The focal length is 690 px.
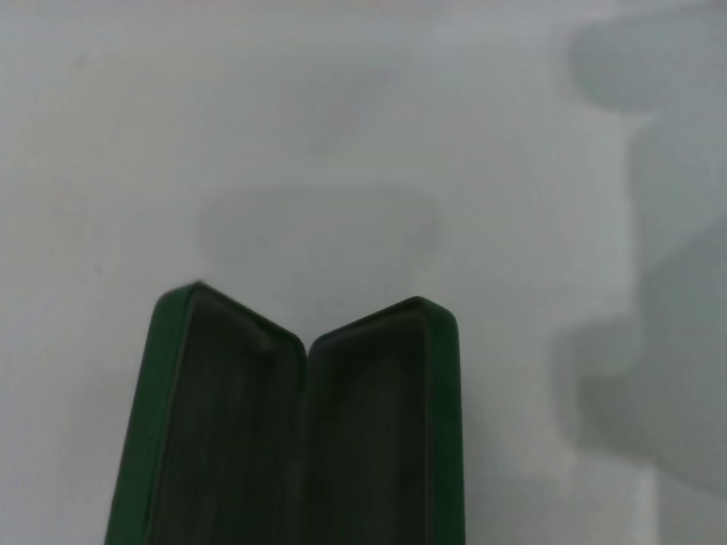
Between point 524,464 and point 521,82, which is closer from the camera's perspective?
point 524,464

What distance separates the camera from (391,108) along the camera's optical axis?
32.2 cm

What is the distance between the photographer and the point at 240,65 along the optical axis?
13.60 inches

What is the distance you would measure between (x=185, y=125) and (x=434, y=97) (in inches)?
4.65

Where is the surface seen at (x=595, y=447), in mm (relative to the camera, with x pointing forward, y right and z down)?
(243, 84, 60)

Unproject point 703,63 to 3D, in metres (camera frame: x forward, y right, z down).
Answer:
(0.311, 0.155, -0.095)

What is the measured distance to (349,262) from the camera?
0.29 m

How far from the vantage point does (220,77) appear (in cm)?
34.3

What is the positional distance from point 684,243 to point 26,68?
32.3cm

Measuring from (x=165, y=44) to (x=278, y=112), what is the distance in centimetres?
7.9

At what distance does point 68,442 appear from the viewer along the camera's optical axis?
26.4 cm

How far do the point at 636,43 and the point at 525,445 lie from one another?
197 mm

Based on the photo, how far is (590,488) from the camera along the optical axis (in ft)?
0.78

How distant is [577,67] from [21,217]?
262 millimetres

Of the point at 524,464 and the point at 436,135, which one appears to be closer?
the point at 524,464

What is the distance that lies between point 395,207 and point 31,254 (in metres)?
0.16

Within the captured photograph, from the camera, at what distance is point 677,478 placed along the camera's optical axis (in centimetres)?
23.6

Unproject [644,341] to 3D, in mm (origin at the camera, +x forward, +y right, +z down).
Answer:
(256, 106, 24)

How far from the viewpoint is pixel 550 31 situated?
333mm

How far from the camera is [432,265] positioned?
0.924 ft
